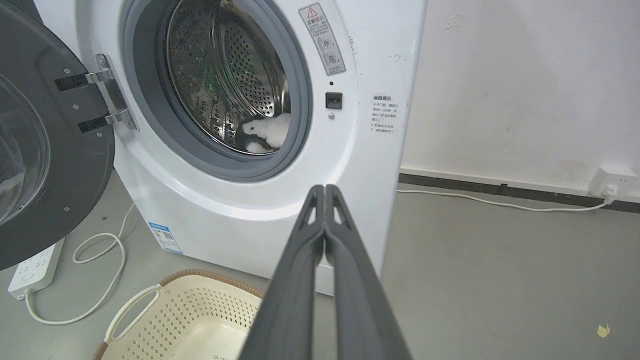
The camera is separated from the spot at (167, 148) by 0.49 m.
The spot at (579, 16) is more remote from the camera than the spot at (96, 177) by 0.12 m.
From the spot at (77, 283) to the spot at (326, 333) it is 0.71 m.
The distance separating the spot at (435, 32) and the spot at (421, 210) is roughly 0.55 m.
